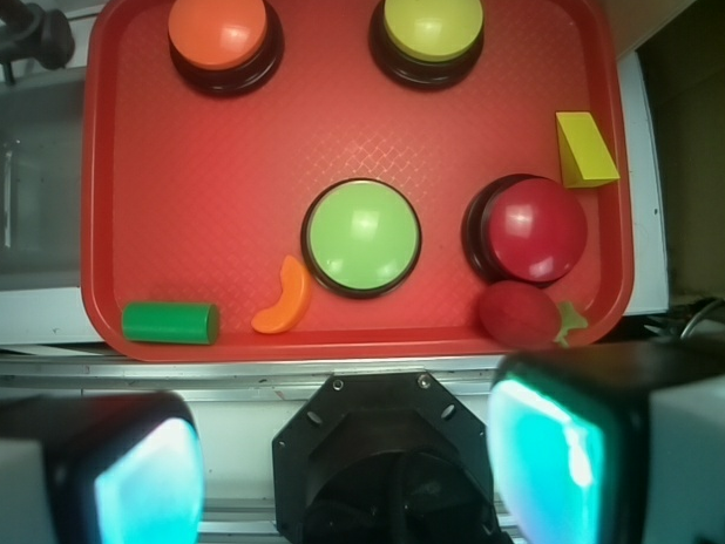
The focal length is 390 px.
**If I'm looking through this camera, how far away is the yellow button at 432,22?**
The yellow button at 432,22 lies at roughly 26 centimetres from the camera.

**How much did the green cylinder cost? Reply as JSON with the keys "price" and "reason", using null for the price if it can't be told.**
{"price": null, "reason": "The photo doesn't show what the green cylinder cost."}

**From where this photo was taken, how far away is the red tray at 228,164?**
The camera is separated from the red tray at 228,164 by 29 centimetres.

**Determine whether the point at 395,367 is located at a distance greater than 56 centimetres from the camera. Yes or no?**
No.

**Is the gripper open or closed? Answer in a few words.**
It is open.

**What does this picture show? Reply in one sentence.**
A gripper is above a red tray holding four round dome-topped buttons, a green cylinder, an orange curved piece, a yellow wedge and a red toy vegetable with a green top.

